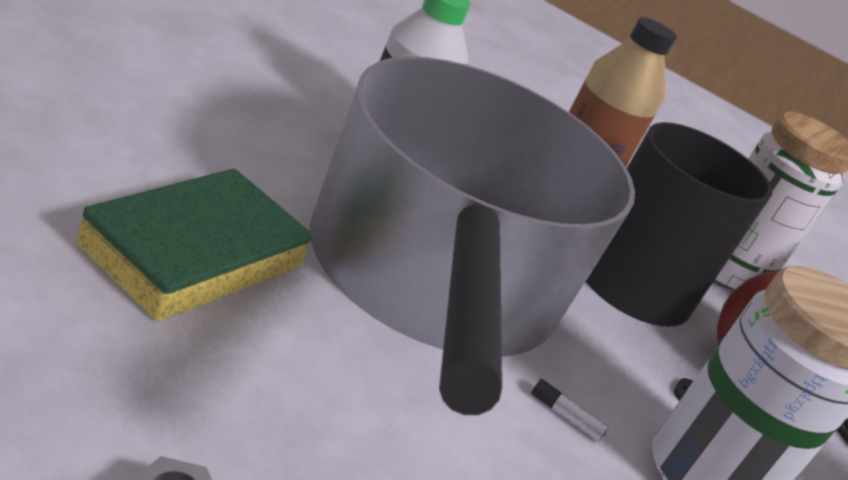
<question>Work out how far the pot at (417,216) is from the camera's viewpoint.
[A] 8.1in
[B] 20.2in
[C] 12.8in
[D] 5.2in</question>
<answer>B</answer>
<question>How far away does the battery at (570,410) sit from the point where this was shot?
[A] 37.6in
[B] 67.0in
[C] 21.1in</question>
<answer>C</answer>
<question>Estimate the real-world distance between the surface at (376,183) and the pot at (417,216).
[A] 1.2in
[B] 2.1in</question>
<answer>A</answer>
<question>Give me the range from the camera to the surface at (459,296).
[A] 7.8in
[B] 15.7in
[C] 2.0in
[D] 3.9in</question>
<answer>B</answer>
